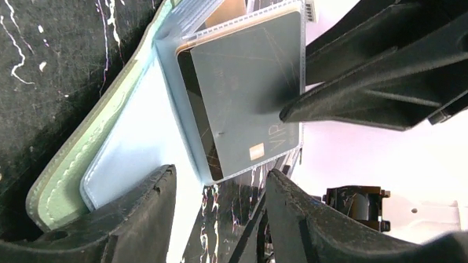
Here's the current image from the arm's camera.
In a left-to-right scan of the image, is the green cover near (x=55, y=205) met before or after the midpoint?
Answer: before
To centre the green cover near (x=55, y=205) in a zoomed-in view, which direction should the image itself be dragged, right or left?
Answer: right
